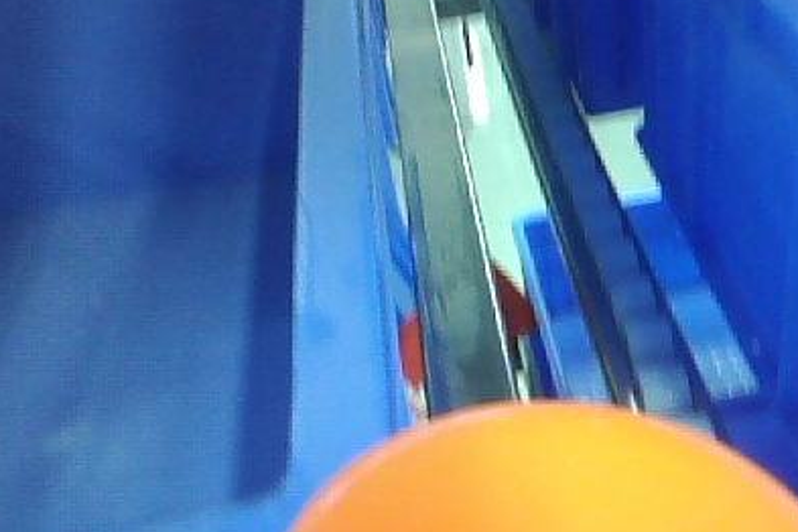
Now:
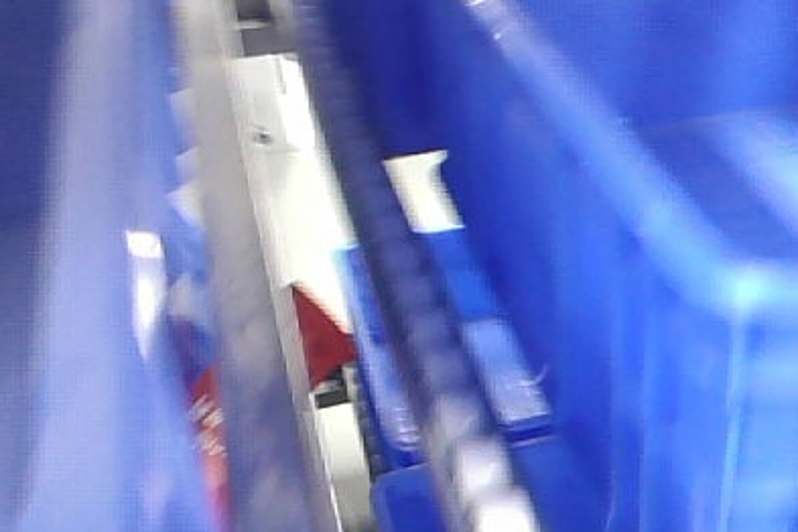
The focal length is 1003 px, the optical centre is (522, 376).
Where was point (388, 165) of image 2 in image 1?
[590, 124]
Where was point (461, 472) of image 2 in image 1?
hidden
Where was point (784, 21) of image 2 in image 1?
out of view
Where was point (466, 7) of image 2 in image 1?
out of view
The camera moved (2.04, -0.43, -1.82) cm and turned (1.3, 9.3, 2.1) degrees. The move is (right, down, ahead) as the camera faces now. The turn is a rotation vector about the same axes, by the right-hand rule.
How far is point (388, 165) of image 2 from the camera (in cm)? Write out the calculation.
Same point in image 1: (590, 124)
Lens distortion: small
With the camera's turn undone = (590, 124) rotated by (-1.3, -9.3, -2.1) degrees = (418, 148)
Shift in x = 418 - 388 = 30 px
Pixels from centre = 418 - 522 = -104 px
Depth = (focal length * move right - pixels from centre * move ahead) / shift = (1003 * 2.04 - (-104) * (-1.82)) / 30 = (2046.12 - 189.28) / 30 = 1856.84 / 30 = 61.9 cm
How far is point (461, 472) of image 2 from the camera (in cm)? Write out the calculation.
Same point in image 1: hidden, so can't triangulate
Estimated depth ≈ 43.2 cm
